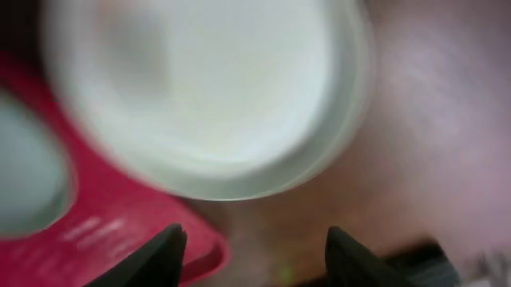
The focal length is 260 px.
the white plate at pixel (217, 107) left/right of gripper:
Left
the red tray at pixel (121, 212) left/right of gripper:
Left
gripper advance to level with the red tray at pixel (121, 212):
13.4 cm
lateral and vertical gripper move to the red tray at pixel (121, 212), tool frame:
13.3 cm left; 10.1 cm down
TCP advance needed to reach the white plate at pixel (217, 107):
11.4 cm
